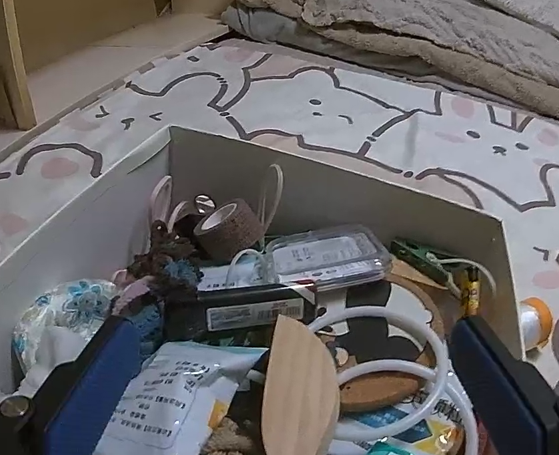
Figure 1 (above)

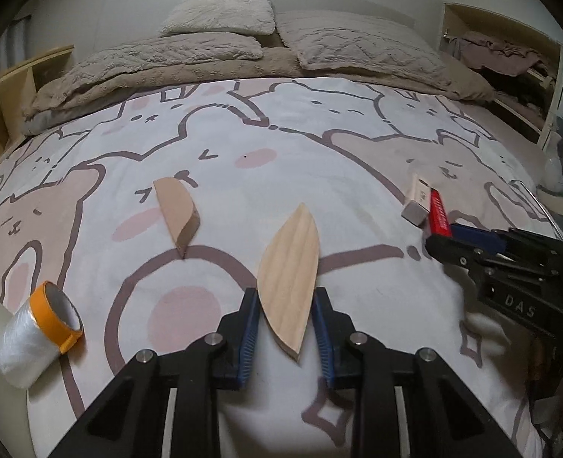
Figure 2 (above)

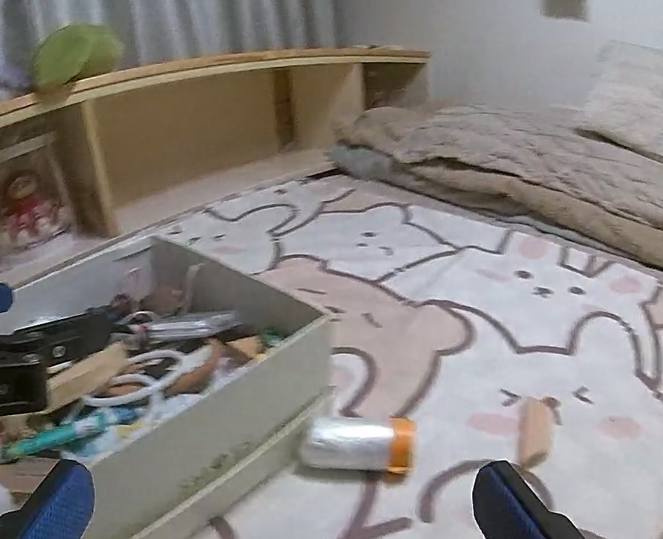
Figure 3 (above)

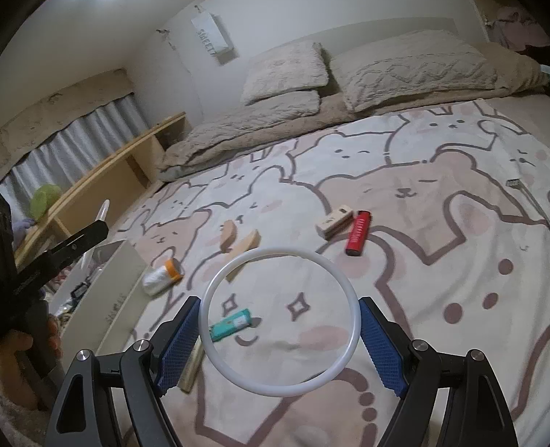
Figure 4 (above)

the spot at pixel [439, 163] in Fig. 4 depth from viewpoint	310 mm
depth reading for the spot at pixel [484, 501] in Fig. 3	99 mm
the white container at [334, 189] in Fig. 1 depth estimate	286 mm
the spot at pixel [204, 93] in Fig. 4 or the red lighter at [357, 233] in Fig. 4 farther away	The spot at pixel [204, 93] in Fig. 4
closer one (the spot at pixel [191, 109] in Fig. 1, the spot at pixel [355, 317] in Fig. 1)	The spot at pixel [355, 317] in Fig. 1
